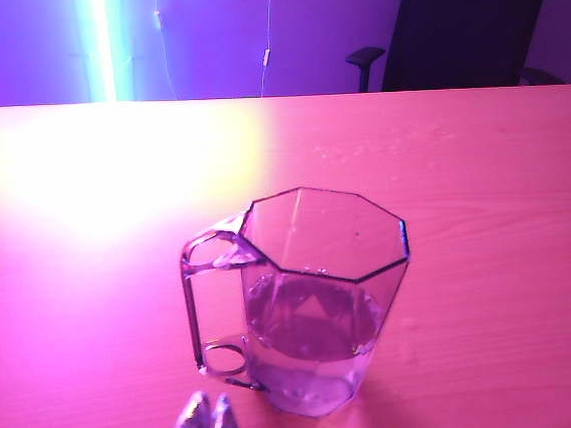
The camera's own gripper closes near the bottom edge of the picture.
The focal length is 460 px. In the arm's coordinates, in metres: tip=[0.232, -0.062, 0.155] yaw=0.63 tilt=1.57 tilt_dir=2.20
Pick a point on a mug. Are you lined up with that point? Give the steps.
Mug: at (325, 290)
Spot straight below the gripper: below the image
Offset right in the image ≈ 0.037 m
Offset up in the image ≈ 0.086 m
Image right, in the arm's axes = (cos(yaw), sin(yaw)) = (cos(0.63), sin(0.63)) = (0.808, 0.589)
Image up, in the arm's axes = (-sin(yaw), cos(yaw)) = (-0.589, 0.808)
Move = offset right × image right + offset up × image up = 0.037 × (0.808, 0.589) + 0.086 × (-0.589, 0.808) = (-0.021, 0.091) m
Goal = tip + move = (0.232, -0.062) + (-0.021, 0.091) = (0.211, 0.029) m
Length of the move = √((-0.021)² + 0.091²) = 0.093 m
Lined up (within 0.02 m)? 0.093 ≥ 0.02, so no
